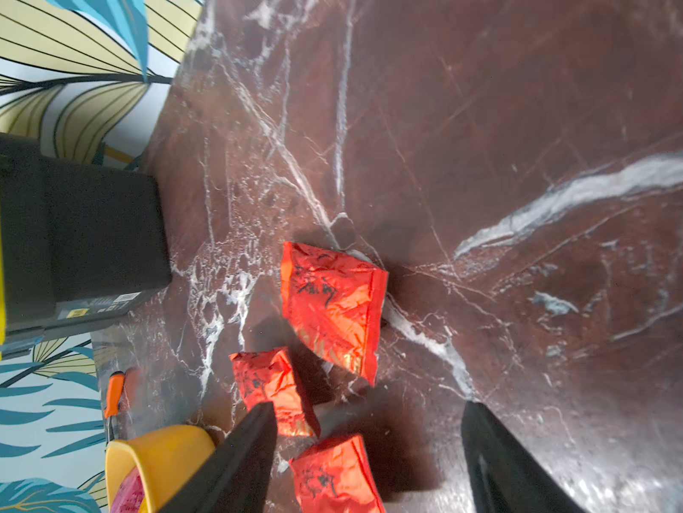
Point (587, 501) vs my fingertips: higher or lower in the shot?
Lower
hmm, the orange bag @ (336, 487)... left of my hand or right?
Left
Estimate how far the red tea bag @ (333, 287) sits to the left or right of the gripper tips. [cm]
1.9 centimeters to the left
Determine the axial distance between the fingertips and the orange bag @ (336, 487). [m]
0.026 meters
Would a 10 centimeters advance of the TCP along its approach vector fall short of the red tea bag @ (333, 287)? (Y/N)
N
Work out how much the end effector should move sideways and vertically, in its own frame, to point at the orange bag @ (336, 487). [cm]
1.8 centimeters to the left; 9.2 centimeters down
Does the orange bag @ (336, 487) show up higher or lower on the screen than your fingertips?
Lower
